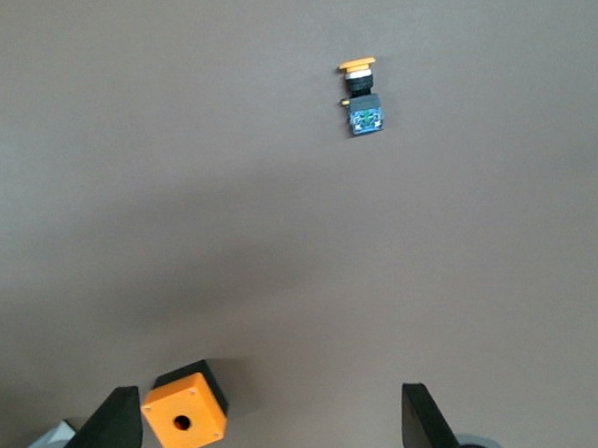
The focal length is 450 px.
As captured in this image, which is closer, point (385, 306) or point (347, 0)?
point (347, 0)

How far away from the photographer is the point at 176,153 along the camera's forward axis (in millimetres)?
511

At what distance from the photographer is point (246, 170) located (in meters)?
0.516

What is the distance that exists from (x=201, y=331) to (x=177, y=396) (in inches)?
3.29

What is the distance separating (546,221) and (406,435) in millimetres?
474

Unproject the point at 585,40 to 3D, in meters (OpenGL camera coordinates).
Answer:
(0.315, 0.202, -0.487)

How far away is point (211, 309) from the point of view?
557mm

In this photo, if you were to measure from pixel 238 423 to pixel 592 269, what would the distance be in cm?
50.1

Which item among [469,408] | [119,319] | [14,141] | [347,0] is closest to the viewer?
[347,0]

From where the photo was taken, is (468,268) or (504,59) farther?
(468,268)

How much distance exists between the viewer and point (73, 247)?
53.6 cm

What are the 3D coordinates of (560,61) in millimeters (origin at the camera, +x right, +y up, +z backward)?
(291, 181, -492)

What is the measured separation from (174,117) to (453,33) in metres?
0.321

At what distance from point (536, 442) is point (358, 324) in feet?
1.042

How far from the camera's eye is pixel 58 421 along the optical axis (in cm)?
59.1

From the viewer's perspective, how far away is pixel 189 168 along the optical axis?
20.27 inches

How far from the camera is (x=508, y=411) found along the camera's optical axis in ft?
1.965

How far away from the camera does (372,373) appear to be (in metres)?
0.582

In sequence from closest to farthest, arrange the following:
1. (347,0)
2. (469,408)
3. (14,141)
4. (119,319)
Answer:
(347,0) < (14,141) < (119,319) < (469,408)

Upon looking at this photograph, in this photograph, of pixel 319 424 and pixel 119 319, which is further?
pixel 319 424

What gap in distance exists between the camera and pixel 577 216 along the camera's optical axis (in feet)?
1.752

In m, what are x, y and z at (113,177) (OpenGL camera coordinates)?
(-0.216, 0.054, -0.517)

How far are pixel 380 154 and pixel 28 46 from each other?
40.4 centimetres
